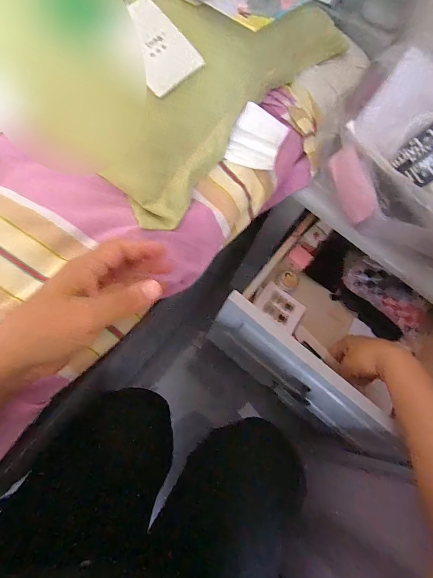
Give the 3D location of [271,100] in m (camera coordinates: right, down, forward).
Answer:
(0.078, -0.263, 0.432)

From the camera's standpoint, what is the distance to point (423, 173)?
0.35m

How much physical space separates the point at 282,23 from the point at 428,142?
0.23m

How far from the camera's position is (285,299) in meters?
0.54

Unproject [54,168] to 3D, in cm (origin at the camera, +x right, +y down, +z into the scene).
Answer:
(-19.1, -14.2, 36.7)

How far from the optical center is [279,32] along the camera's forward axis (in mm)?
382

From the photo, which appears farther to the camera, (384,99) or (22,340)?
(384,99)

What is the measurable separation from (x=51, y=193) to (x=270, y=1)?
1.130 ft

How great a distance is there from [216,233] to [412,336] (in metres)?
0.42

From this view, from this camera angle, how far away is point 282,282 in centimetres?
55.0

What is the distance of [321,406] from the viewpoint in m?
0.52

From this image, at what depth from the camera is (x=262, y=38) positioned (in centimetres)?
35.8

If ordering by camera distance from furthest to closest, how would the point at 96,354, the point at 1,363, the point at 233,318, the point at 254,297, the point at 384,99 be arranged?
the point at 254,297 → the point at 233,318 → the point at 384,99 → the point at 96,354 → the point at 1,363

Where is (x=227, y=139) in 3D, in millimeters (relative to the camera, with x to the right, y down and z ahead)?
(13, -184, 382)

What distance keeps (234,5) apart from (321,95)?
0.700 feet

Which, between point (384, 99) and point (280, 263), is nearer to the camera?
point (384, 99)

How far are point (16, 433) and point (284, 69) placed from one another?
54.3 cm

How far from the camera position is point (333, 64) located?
491 millimetres

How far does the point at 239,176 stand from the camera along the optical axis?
398 mm

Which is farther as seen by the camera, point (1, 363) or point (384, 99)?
point (384, 99)

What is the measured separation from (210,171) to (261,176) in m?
0.07

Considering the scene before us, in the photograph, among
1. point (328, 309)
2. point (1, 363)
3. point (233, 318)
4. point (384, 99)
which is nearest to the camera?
point (1, 363)

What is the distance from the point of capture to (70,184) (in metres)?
0.37
